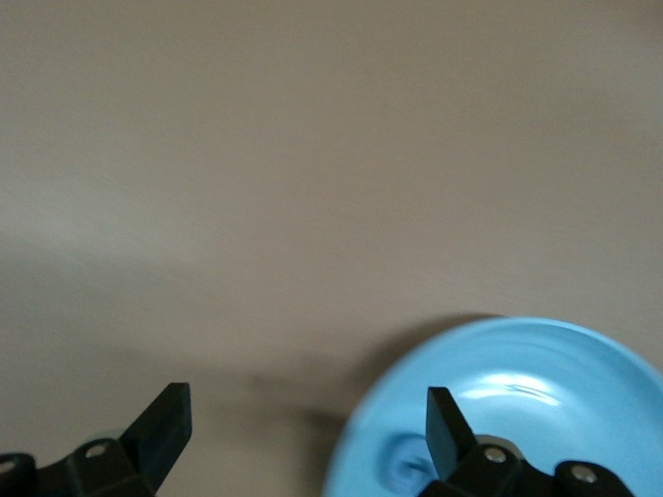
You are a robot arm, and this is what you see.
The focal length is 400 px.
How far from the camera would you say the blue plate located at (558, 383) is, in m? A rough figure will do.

Around 0.22 meters.

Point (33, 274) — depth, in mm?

Point (33, 274) sits about 210 millimeters away.

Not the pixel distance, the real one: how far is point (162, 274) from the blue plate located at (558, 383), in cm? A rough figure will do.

About 23 centimeters, straight-line.

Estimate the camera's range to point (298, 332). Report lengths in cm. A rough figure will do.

22 centimeters or so.

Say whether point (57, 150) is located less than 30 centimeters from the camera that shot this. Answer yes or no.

yes

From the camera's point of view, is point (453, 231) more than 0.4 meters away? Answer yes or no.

no

